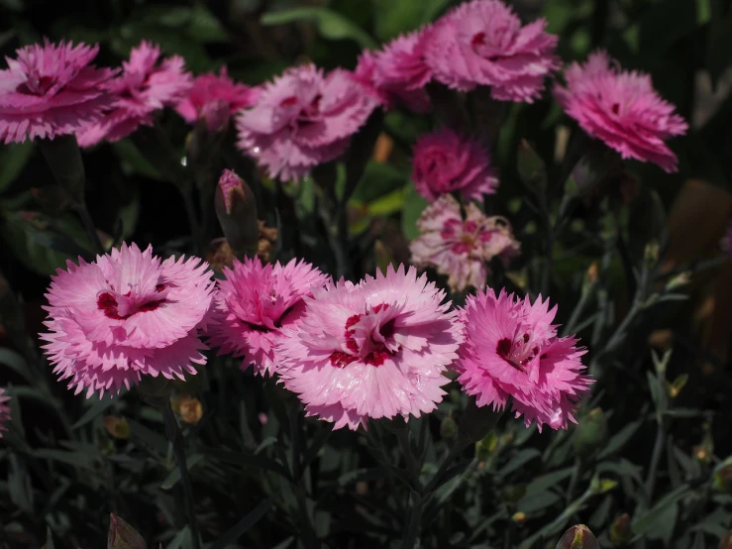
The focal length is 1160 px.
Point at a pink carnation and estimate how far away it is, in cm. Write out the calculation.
Location: (370, 349)
Endpoints: (285, 384), (456, 315)
Size in pixels = √((456 − 285)² + (384 − 315)²) = 184 px
True size ≈ 4.2 cm
Depth = focal length × true size / size in pixels = 1160 × 4.2 / 184 = 26.5 cm
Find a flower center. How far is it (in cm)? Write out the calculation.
Location: (367, 345)
Endpoints: (332, 365), (395, 319)
Size in pixels = √((395 − 332)² + (365 − 319)²) = 78 px
True size ≈ 1.8 cm
Depth = focal length × true size / size in pixels = 1160 × 1.8 / 78 = 26.8 cm
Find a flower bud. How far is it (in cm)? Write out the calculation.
Location: (237, 213)
Endpoints: (226, 169), (248, 254)
Size in pixels = √((248 − 226)² + (254 − 169)²) = 88 px
True size ≈ 2.4 cm
Depth = focal length × true size / size in pixels = 1160 × 2.4 / 88 = 31.6 cm
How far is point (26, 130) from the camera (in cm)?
32.0
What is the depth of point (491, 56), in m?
0.370
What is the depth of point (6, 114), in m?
0.323
